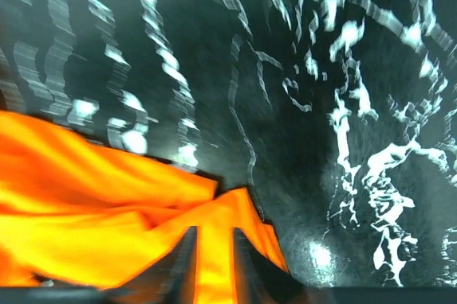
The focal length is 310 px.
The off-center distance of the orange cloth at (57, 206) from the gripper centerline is 0.117 m to the left.
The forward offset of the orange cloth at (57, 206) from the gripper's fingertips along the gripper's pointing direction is 0.061 m.
